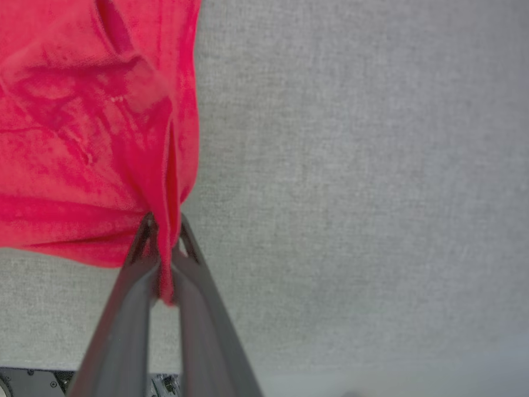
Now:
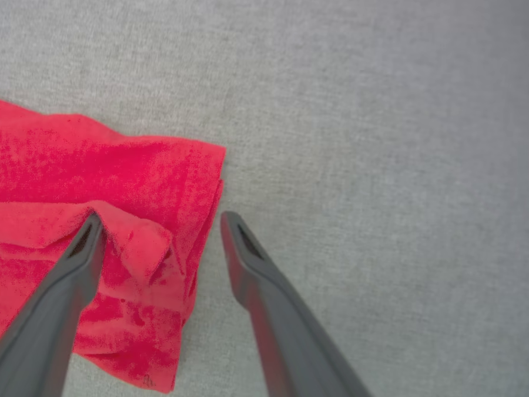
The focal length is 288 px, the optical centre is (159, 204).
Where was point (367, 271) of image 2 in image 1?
[365, 162]
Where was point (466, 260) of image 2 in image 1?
[457, 139]
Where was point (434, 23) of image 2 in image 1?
out of view
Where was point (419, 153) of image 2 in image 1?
[410, 28]
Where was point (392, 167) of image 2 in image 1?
[385, 44]
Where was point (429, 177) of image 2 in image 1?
[420, 54]
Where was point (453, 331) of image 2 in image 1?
[446, 213]
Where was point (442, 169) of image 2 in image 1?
[432, 44]
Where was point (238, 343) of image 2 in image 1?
[240, 260]
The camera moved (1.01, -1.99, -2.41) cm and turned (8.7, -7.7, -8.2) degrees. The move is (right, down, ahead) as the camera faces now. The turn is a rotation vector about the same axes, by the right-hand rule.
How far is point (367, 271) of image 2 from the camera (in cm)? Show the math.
Same point in image 1: (365, 162)
Lens distortion: small
Corrected for the turn = (365, 162) rotated by (-8.7, 7.7, 8.2) degrees = (431, 240)
Disparity in x = 431 - 367 = 64 px
Pixels from centre = 431 - 159 = 272 px
Depth = (focal length * move right - pixels from centre * move ahead) / disparity = (288 * 1.01 - 272 * (-2.41)) / 64 = (290.88 - (-655.52)) / 64 = 946.4 / 64 = 14.8 cm
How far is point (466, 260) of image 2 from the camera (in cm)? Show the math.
Same point in image 1: (457, 139)
Lens distortion: too large to triangulate
Estimated depth: about 14.6 cm
